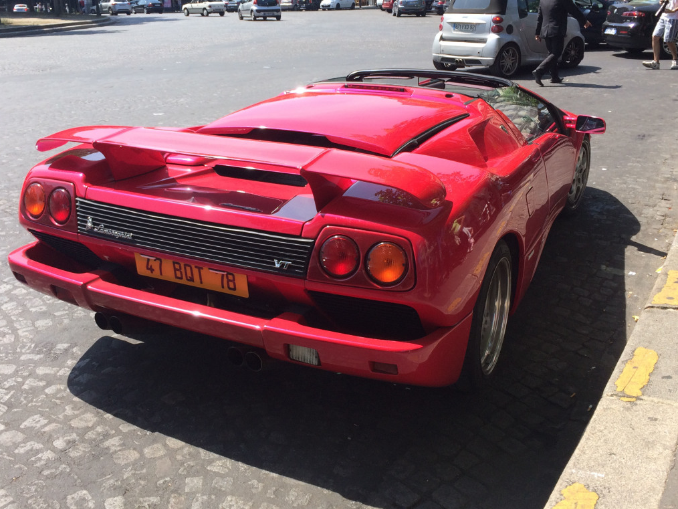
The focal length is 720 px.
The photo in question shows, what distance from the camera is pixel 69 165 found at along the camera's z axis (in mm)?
3127

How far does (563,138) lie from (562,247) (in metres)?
0.94

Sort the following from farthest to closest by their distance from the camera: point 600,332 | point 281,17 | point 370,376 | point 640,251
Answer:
point 281,17
point 640,251
point 600,332
point 370,376

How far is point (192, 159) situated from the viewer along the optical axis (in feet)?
10.6

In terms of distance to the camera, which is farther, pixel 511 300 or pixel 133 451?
pixel 511 300

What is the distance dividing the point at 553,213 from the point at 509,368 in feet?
4.08

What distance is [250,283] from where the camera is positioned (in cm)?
264

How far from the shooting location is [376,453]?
2737 mm

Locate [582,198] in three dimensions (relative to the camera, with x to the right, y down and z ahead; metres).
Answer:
(1.97, -0.46, 5.86)

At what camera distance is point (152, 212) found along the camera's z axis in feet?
9.10

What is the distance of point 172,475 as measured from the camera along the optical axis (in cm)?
259

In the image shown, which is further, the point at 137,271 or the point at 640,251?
the point at 640,251

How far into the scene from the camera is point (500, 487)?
8.43 ft

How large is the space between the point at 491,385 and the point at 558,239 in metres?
2.15

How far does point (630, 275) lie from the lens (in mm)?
4473

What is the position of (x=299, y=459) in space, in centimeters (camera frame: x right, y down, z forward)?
(-15, 77, 269)

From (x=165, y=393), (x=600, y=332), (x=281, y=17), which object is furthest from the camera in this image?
(x=281, y=17)

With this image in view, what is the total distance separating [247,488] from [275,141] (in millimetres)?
1477

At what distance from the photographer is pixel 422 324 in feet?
8.35

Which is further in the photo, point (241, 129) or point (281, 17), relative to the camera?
point (281, 17)

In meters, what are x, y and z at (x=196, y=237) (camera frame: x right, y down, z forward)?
(-0.54, -0.07, 2.69)

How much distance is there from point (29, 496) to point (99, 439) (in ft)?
1.22

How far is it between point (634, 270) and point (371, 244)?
275cm
